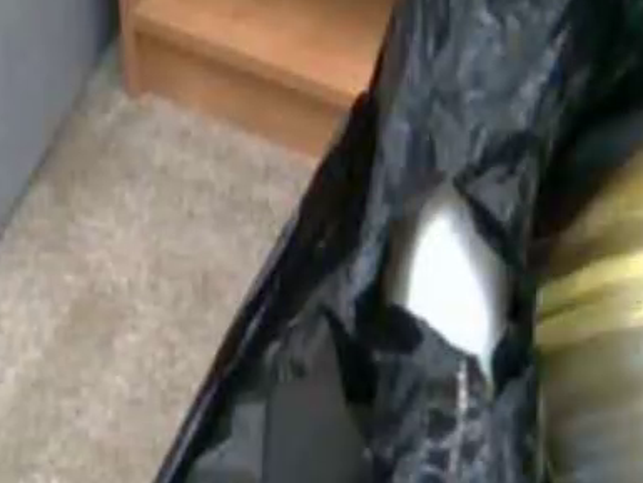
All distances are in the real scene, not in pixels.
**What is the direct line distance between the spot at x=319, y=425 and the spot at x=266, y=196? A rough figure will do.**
61 centimetres

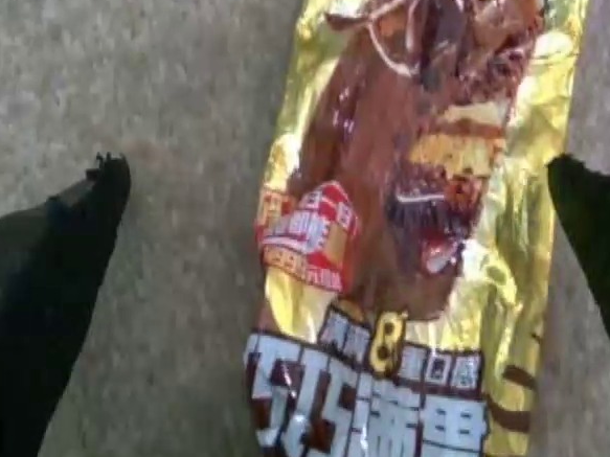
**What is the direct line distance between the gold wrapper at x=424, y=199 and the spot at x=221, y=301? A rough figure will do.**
5 centimetres

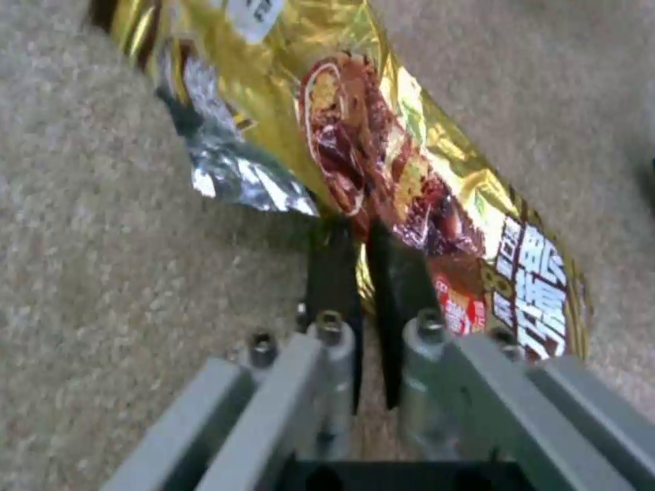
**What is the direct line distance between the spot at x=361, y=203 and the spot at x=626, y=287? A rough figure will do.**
13 centimetres

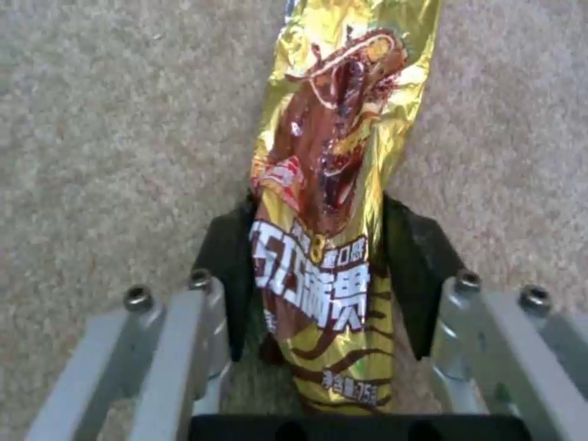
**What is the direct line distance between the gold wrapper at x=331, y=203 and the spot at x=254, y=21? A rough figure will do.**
9 centimetres

